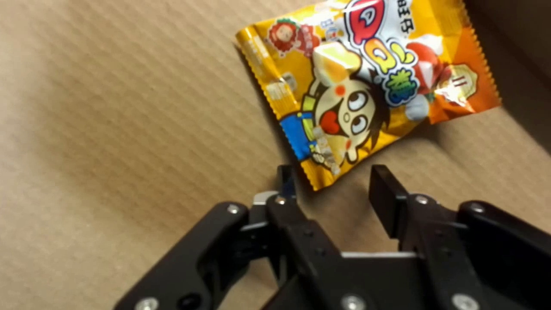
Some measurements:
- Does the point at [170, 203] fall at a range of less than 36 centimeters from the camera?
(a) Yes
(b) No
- a
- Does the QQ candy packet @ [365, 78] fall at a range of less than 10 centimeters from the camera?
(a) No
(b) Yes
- a
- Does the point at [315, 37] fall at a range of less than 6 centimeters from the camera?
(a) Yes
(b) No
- b
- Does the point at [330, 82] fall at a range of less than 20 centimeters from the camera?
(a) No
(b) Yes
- b
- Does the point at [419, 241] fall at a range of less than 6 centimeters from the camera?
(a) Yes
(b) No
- b
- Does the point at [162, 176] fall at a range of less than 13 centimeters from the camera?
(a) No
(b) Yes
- a
